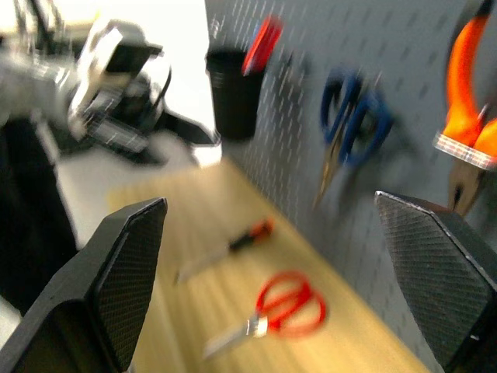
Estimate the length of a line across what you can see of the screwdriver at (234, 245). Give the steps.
True size ≈ 17.6 cm
Endpoints: (175, 278), (273, 224)
Size in the image = √((273 - 175)² + (278 - 224)²) = 112 px
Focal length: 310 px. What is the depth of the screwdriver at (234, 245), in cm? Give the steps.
Distance = focal length · true size / size in the image = 310 · 17.6 / 112 = 48.7 cm
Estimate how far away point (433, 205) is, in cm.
8.2
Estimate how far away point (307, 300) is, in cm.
40.0
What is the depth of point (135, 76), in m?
0.290
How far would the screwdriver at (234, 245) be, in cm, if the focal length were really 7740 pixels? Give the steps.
Distance = focal length · true size / size in the image = 7740 · 17.6 / 112 = 1216.3 cm
